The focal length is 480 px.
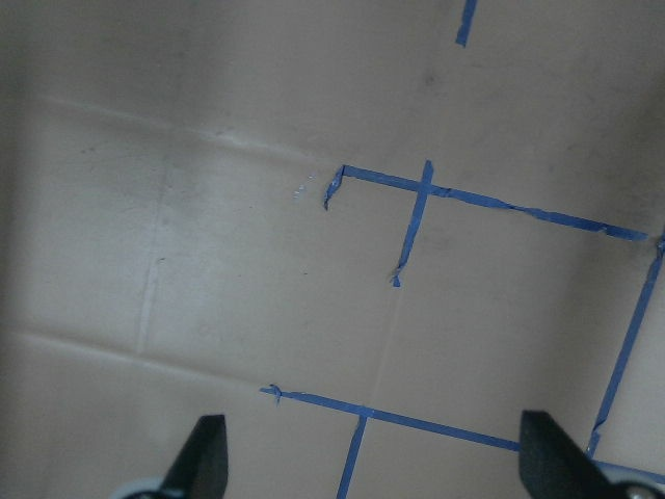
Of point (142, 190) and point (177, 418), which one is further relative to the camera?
point (177, 418)

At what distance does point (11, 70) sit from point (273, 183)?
28.2cm

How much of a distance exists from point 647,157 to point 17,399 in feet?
2.31

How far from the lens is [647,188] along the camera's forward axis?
1.516 feet

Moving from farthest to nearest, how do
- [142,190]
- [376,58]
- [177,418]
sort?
1. [177,418]
2. [142,190]
3. [376,58]

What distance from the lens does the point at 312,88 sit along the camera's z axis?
463 mm

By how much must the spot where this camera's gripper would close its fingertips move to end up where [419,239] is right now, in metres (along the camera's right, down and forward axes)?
(0.073, -0.068, 0.322)

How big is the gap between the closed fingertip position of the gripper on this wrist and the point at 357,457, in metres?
0.40

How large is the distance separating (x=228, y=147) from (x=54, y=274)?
23.1 centimetres

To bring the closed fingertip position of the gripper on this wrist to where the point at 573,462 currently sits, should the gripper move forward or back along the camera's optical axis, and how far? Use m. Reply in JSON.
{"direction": "back", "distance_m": 0.045}

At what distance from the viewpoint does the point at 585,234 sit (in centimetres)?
47.2

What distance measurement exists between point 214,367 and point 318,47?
0.34 m

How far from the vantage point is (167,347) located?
0.52 metres

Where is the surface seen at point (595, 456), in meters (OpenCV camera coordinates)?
(0.277, 0.220, 0.510)

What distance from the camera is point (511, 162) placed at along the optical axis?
0.47m

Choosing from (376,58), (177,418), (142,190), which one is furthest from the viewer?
(177,418)

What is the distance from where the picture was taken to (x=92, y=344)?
0.52 metres

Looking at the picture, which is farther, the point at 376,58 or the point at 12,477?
the point at 12,477

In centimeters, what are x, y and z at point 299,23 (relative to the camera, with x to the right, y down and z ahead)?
(-3.3, -21.2, 45.4)

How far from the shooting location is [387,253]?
48.6cm

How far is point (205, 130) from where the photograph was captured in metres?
0.47

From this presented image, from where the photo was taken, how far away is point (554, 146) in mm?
460

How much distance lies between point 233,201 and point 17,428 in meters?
0.36

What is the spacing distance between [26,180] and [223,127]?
0.699 feet

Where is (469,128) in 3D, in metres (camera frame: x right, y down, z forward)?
(0.128, -0.116, 0.462)

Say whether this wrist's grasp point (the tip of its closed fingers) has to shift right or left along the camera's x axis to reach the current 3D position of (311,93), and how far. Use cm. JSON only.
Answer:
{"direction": "left", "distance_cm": 3.4}

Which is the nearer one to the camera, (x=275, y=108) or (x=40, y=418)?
(x=275, y=108)
